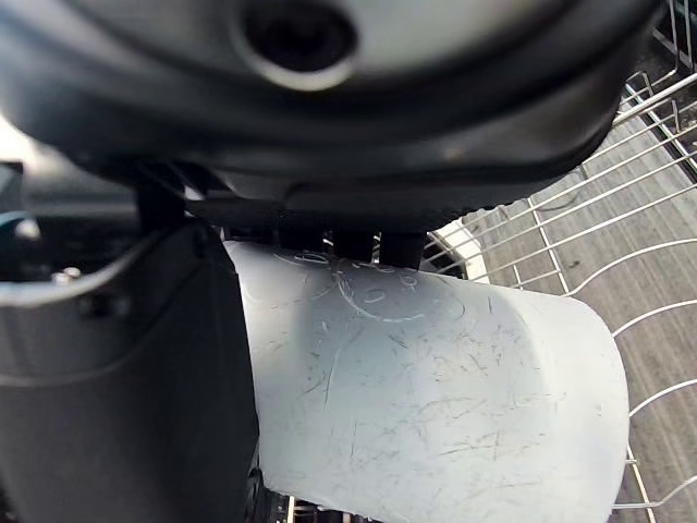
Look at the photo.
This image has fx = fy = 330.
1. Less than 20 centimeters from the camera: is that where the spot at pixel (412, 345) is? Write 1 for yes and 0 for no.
1
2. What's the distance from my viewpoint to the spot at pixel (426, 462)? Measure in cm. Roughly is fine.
Around 8 centimeters
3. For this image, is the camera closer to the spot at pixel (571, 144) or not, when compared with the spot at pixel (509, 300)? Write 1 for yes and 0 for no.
1
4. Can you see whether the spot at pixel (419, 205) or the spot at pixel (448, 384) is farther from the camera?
The spot at pixel (448, 384)
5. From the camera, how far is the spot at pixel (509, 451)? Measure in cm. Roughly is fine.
Around 8 centimeters
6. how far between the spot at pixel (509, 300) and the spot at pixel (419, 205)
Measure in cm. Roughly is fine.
Around 5 centimeters
